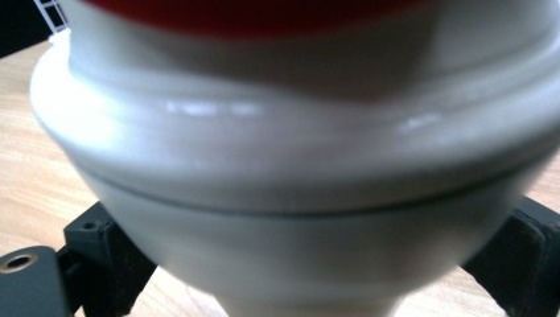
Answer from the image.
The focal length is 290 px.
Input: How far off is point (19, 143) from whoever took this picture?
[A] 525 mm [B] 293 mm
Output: B
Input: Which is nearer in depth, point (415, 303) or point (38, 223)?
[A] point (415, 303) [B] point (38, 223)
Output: A
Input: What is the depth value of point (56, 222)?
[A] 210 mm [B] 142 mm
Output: A
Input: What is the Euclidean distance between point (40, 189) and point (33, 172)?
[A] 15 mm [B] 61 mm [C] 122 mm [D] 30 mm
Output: D
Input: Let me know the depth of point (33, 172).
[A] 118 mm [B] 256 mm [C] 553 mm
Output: B
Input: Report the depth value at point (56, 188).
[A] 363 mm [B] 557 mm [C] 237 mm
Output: C
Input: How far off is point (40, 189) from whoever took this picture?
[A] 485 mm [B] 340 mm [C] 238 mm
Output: C
